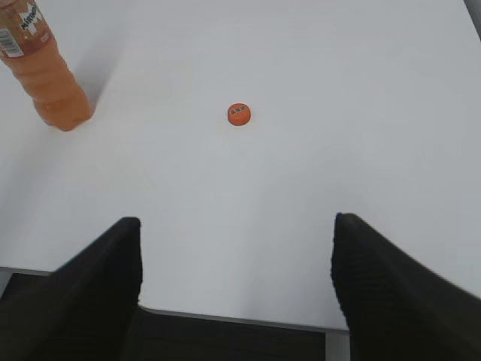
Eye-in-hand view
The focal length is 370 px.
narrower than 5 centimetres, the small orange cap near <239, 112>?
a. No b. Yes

b. Yes

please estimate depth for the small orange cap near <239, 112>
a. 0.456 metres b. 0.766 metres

a. 0.456 metres

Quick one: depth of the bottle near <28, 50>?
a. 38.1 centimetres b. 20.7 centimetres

a. 38.1 centimetres

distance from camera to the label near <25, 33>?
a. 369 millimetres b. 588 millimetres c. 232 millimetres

a. 369 millimetres

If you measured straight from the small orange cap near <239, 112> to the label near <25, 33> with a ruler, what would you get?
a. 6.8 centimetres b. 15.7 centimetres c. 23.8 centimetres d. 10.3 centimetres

c. 23.8 centimetres

